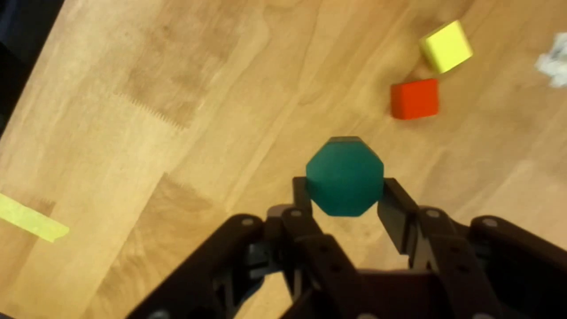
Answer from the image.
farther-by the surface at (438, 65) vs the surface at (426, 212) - 6.4 inches
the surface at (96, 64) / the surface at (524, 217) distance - 18.2 inches
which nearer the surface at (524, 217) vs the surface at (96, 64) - the surface at (96, 64)
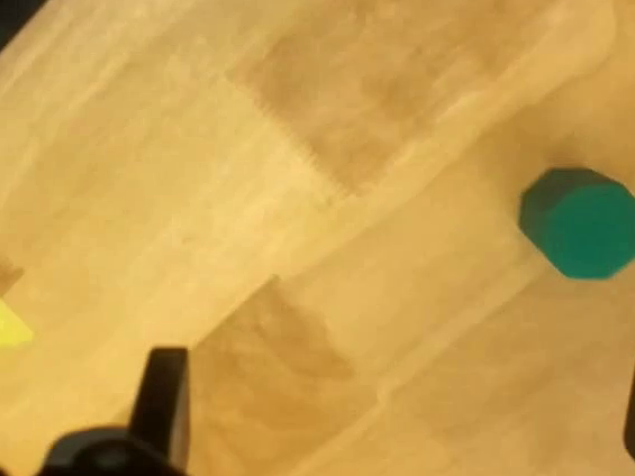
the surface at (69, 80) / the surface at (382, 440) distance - 8.5 inches
